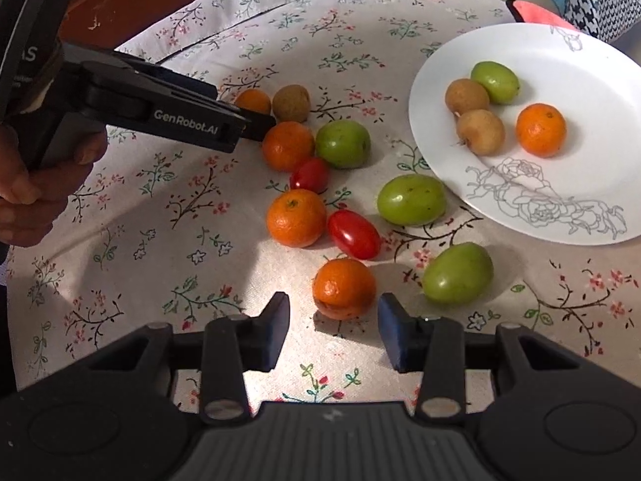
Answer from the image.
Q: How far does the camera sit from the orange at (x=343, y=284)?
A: 16.1cm
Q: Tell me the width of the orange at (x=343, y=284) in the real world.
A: 2.9cm
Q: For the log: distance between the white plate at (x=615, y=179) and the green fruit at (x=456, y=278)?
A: 13.0cm
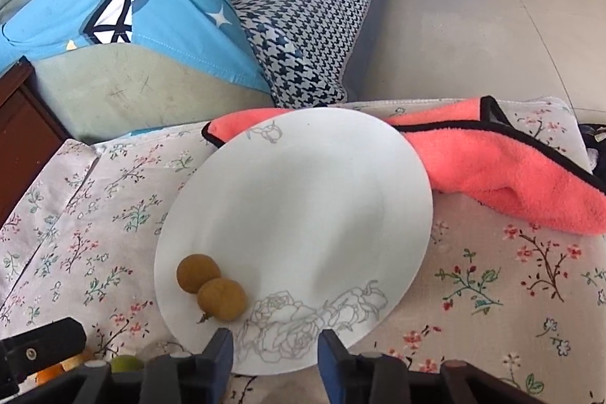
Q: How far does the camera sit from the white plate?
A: 26.6cm
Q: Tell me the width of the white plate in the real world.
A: 20.0cm
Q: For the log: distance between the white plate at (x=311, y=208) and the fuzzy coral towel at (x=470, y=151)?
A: 11.4cm
